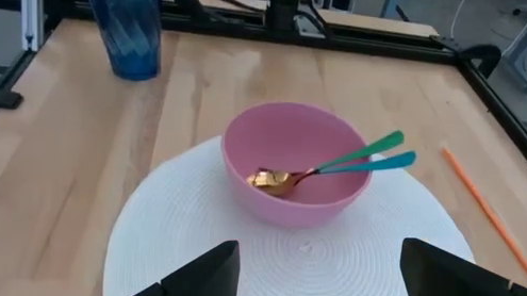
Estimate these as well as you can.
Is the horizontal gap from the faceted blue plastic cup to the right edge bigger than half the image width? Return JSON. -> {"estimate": "yes"}
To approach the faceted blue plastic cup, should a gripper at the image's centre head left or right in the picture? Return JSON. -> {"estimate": "left"}
